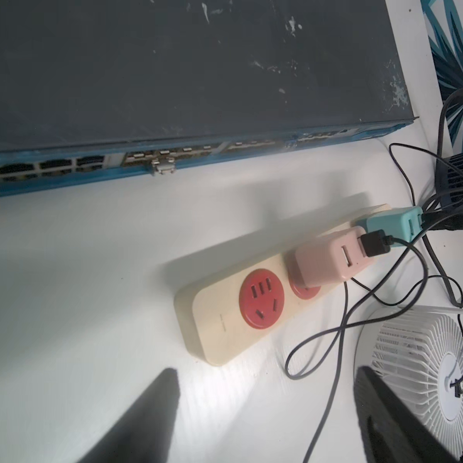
(1) Looking at the image, is the power strip seen at (212, 320) situated on the gripper's left or right? Answer in a sentence.
Solution: For the power strip seen at (212, 320), it's left.
(2) How far is the teal adapter seen at (392, 222) in front of your fingers, counting only the direction they point? Tell me briefly.
Solution: About 12.9 centimeters.
(3) What movement along the gripper's own three axes takes its tips to the pink adapter seen at (329, 257)? Reply in plain English.
Solution: Should be 3.9 centimeters to the right, 0.3 centimeters up and 7.1 centimeters forward.
